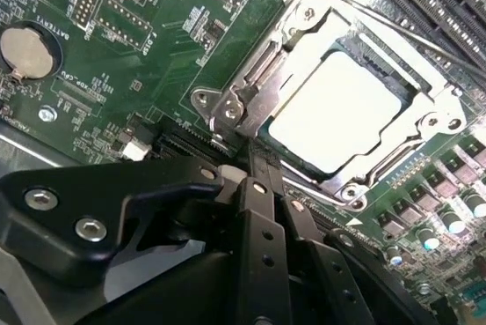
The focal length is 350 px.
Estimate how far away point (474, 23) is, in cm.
12.6
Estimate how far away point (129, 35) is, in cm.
13.5
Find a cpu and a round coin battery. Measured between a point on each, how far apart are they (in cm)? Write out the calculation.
Cpu: pixel (338, 118), depth ≈ 14.4 cm
Round coin battery: pixel (26, 51), depth ≈ 13.4 cm
Gap across the image ≈ 12.6 cm
Depth gap = 14.4 − 13.4 = 1.0 cm
Distance = √(gap across the image² + depth gap²) = √(12.6² + 1.0²) = 12.6 cm
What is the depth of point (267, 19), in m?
0.130
